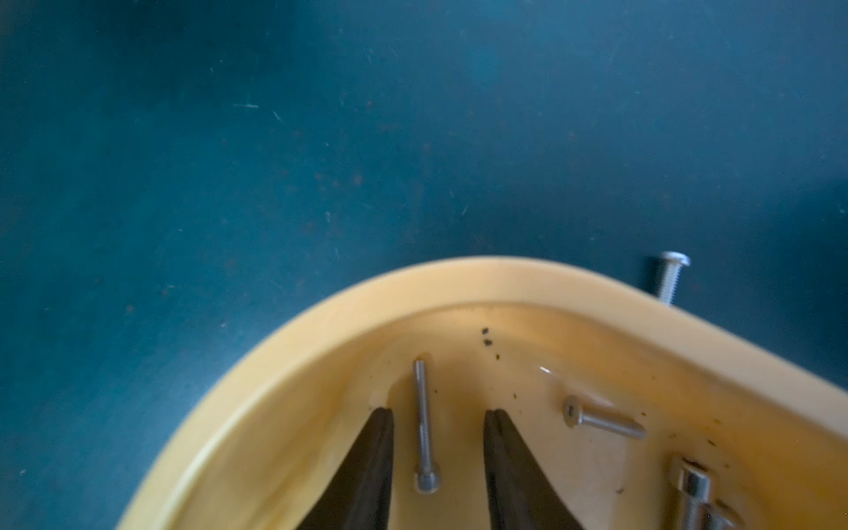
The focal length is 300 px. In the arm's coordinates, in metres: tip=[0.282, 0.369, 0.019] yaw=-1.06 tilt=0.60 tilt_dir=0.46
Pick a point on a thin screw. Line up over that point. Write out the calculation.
Thin screw: pixel (424, 426)
Spot straight below the gripper: (432, 428)
Gap right in the image ≈ -0.003 m
Gap up in the image ≈ 0.001 m
Image right, in the arm's axes = (cos(yaw), sin(yaw)) = (cos(-1.06), sin(-1.06)) = (0.489, -0.872)
Image up, in the arm's axes = (-sin(yaw), cos(yaw)) = (0.872, 0.489)
Move = gap right * image right + gap up * image up = -0.003 * (0.489, -0.872) + 0.001 * (0.872, 0.489) = (-0.001, 0.003) m
Goal = tip + move = (0.282, 0.369) + (-0.001, 0.003) = (0.281, 0.372) m
Length of the move = sqrt((-0.001)^2 + 0.003^2) = 0.003 m
Already lined up (within 0.02 m)? 0.003 < 0.02, so yes
